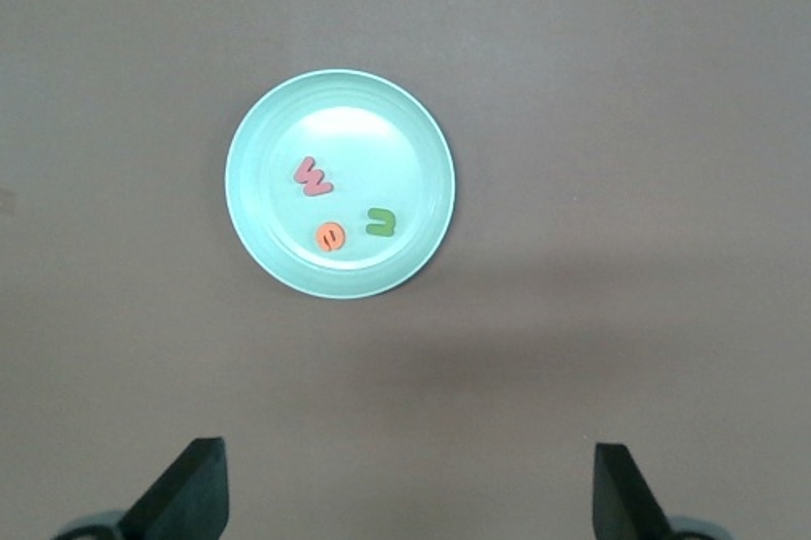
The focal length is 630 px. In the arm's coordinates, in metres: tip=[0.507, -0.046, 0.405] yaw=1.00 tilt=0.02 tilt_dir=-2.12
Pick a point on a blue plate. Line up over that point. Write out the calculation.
Blue plate: at (341, 162)
Spot straight below the gripper: (448, 242)
Gap right in the picture ≈ -0.094 m
Gap up in the picture ≈ 0.073 m
Picture right, in the arm's axes = (cos(yaw), sin(yaw)) = (cos(1.00), sin(1.00)) = (0.540, 0.841)
Picture up, in the arm's axes = (-sin(yaw), cos(yaw)) = (-0.841, 0.540)
Move = gap right * picture right + gap up * picture up = -0.094 * (0.540, 0.841) + 0.073 * (-0.841, 0.540) = (-0.112, -0.040) m
Goal = tip + move = (0.507, -0.046) + (-0.112, -0.040) = (0.395, -0.086) m
Distance to move = sqrt((-0.112)^2 + (-0.040)^2) = 0.119 m
Lined up already (within 0.02 m)? 0.119 >= 0.02, so no
